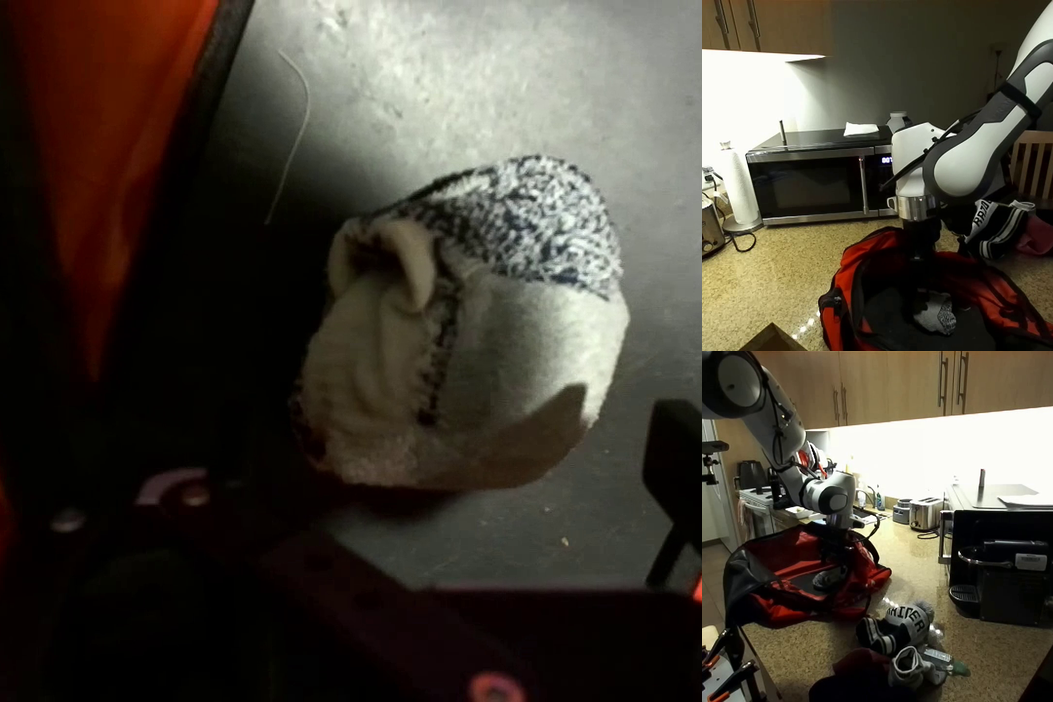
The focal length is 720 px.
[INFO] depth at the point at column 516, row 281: 0.172 meters
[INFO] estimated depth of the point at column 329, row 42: 0.203 meters
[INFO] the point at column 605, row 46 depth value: 0.215 meters
